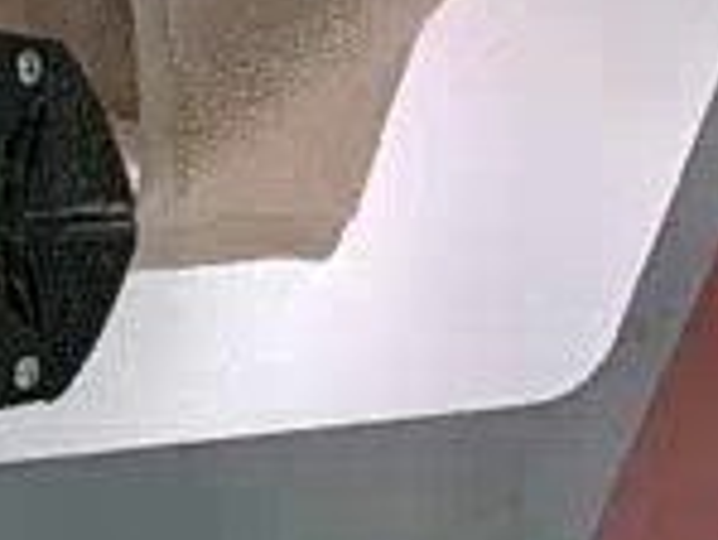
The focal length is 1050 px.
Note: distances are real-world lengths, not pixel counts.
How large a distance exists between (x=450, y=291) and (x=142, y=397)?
142mm

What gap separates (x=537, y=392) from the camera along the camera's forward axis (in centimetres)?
53.5

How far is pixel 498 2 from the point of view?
401 mm

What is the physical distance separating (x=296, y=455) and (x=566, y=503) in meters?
0.856

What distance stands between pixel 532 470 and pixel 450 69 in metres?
1.833

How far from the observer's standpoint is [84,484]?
145.8cm

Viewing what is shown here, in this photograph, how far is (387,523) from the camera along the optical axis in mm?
1912

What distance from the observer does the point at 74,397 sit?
370mm

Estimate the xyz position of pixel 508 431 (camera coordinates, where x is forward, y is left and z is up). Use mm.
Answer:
(2010, -291, -308)

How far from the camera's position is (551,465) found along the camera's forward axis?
2173mm

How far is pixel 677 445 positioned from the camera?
250.8cm

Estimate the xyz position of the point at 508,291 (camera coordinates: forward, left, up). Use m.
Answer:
(0.484, -0.070, -0.010)

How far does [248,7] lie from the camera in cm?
30.4

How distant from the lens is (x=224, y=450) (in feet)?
5.197

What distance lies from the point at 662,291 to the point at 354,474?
30.89 inches

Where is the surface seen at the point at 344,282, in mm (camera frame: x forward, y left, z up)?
(419, 5, -4)
